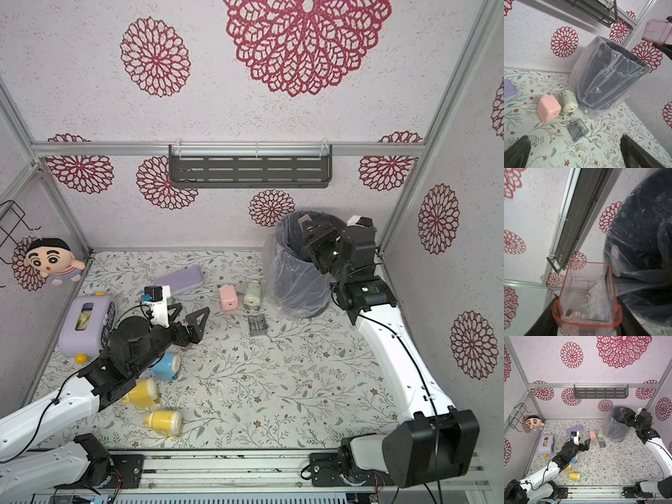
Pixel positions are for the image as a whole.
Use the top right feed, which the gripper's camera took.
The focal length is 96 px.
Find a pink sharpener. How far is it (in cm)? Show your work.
Location: (548, 110)
Opposite edges: (542, 96), (553, 118)
Span in the image = sqrt((553 - 542)^2 + (118 - 96)^2) = 25 px
Real span: about 8.0 cm
Depth = focal length * real span / span in the image = 96 * 8.0 / 25 = 30.7 cm
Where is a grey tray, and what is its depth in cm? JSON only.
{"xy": [577, 130], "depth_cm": 36.2}
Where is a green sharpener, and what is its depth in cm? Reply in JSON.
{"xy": [569, 102], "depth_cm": 34.8}
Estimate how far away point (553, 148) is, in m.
0.30
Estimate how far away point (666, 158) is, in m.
0.46
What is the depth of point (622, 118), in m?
0.53
